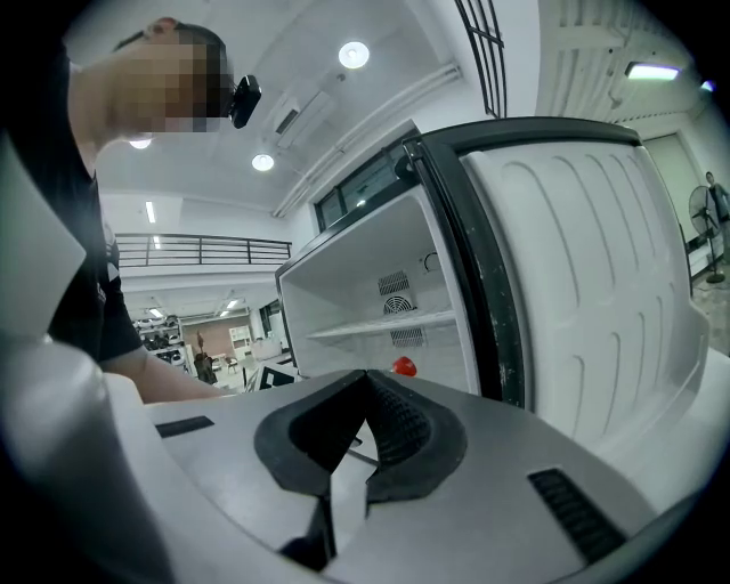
<question>Looking at this photo, what's the depth of pixel (225, 282)?</question>
<answer>Roughly 3.96 m</answer>
<question>Can you tell if pixel (340, 149) is closer to the camera than pixel (298, 194)?</question>
<answer>Yes</answer>
<question>what's the real distance pixel (264, 332) to pixel (340, 149)</question>
<answer>Roughly 9.07 m</answer>
<question>Where along the depth axis is pixel (356, 155), counting from the camera?</question>
<answer>Roughly 3.98 m</answer>
